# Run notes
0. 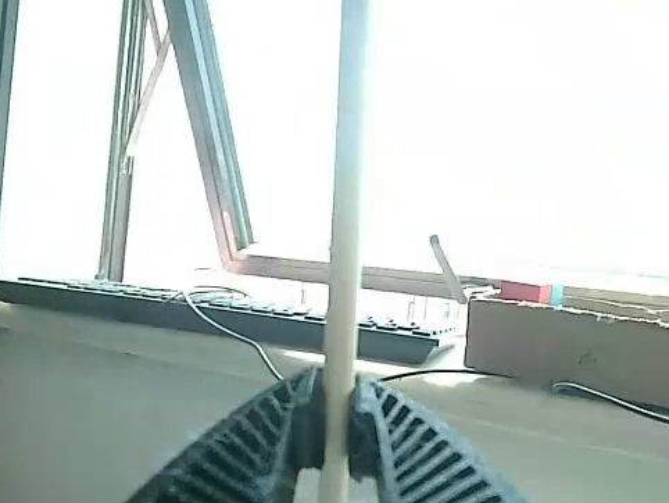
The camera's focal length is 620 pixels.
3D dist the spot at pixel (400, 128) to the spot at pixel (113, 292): 0.410 m
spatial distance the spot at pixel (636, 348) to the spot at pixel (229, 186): 0.647 m
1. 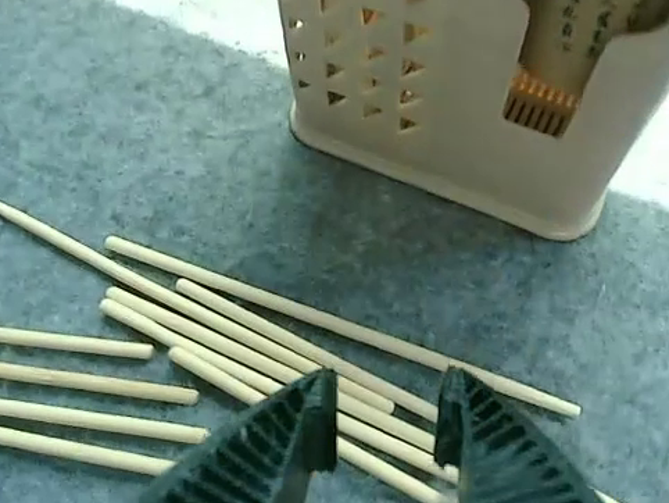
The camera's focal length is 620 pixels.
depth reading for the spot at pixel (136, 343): 0.238 m
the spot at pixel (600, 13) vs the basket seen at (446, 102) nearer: the spot at pixel (600, 13)
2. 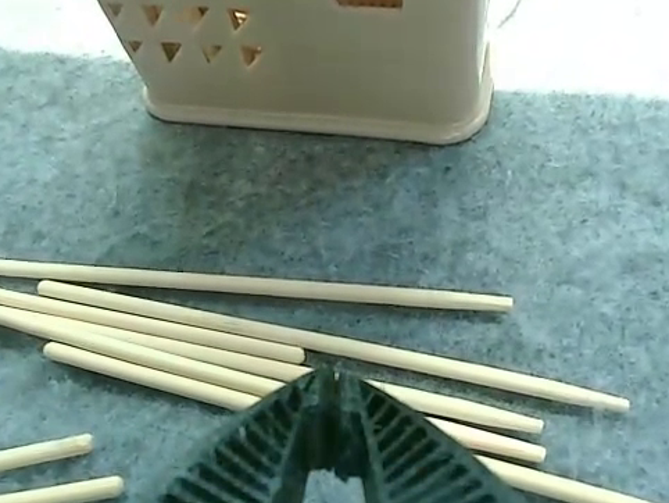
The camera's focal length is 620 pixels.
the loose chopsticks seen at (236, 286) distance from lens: 0.209 m
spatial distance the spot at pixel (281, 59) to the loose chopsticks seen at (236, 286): 0.083 m
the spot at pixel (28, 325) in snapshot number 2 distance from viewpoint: 0.212 m
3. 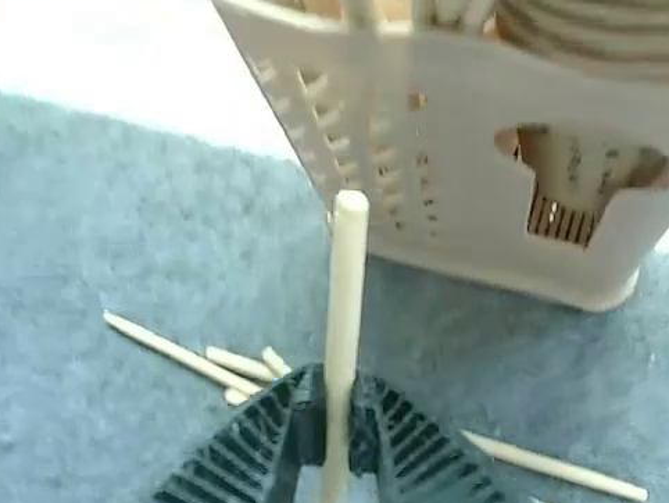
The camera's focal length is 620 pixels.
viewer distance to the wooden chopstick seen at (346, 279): 0.120 m
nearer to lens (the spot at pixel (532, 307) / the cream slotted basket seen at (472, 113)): the cream slotted basket seen at (472, 113)
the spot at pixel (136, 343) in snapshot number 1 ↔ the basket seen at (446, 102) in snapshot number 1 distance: 0.144 m
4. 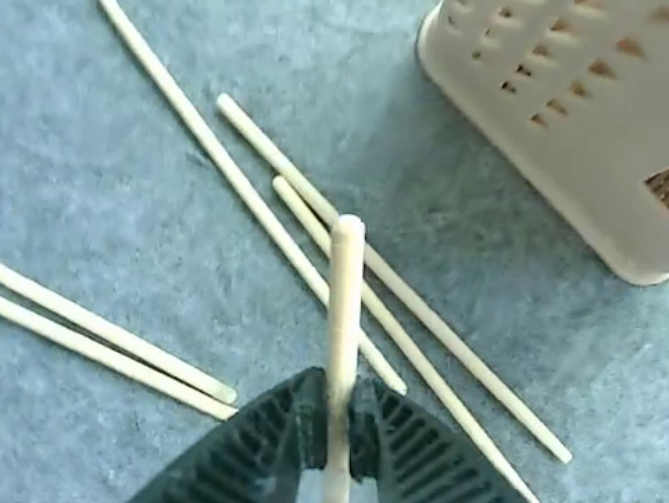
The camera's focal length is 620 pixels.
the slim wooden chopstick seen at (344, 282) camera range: 0.122 m
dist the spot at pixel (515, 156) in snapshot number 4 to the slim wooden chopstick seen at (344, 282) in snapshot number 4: 0.152 m
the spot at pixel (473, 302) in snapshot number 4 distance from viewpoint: 0.247 m
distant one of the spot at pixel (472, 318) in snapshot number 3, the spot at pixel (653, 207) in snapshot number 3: the spot at pixel (472, 318) in snapshot number 3
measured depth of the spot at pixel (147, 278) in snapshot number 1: 0.253 m
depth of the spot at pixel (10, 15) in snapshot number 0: 0.627 m
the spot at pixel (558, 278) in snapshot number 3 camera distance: 0.258 m
